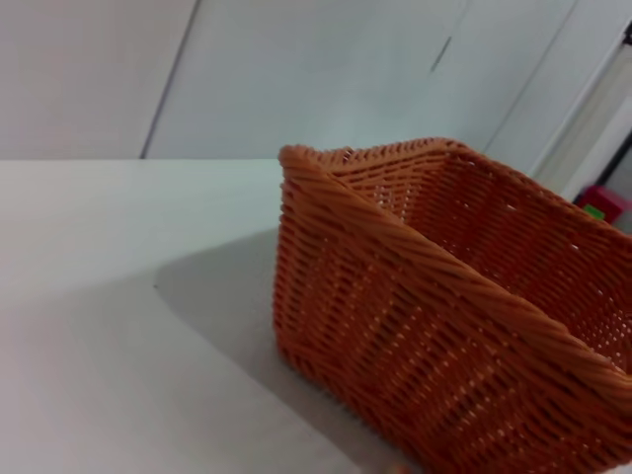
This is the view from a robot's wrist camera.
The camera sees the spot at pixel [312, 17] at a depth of 47 cm.
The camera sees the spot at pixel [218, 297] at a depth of 32 cm.
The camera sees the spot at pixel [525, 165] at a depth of 133 cm.
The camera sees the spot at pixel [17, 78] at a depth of 32 cm.
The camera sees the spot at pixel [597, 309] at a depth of 42 cm.
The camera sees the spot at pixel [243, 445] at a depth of 23 cm.
